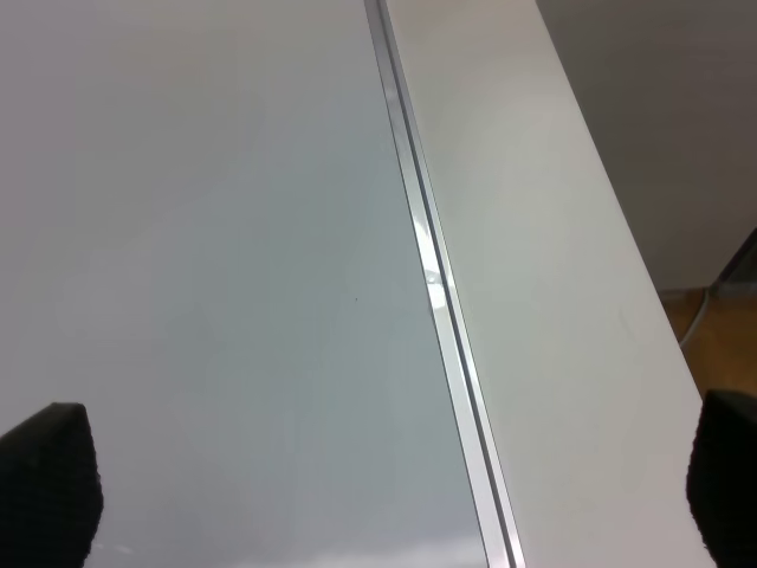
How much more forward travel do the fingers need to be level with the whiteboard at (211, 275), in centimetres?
31.1

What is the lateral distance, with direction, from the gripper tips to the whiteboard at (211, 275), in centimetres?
left by 9.6

